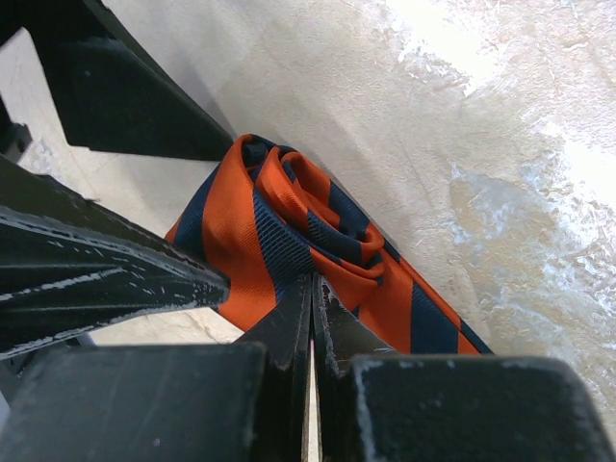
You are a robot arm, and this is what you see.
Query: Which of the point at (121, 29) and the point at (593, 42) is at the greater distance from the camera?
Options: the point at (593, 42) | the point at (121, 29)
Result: the point at (121, 29)
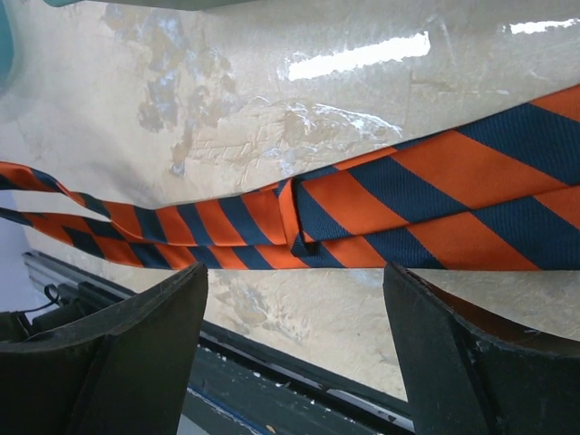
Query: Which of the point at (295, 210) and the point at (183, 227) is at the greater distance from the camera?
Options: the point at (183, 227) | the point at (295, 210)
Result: the point at (183, 227)
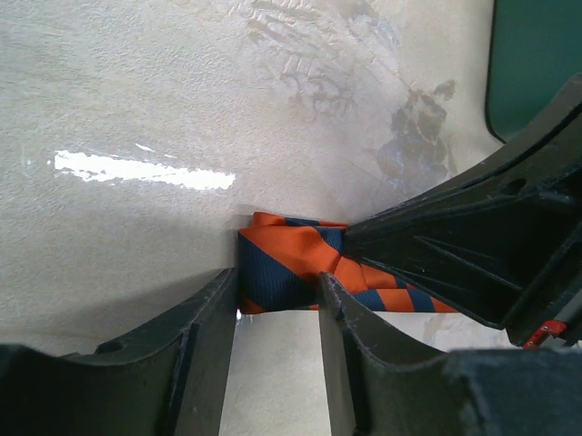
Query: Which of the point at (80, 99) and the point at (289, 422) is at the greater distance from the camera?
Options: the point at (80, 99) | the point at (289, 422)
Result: the point at (289, 422)
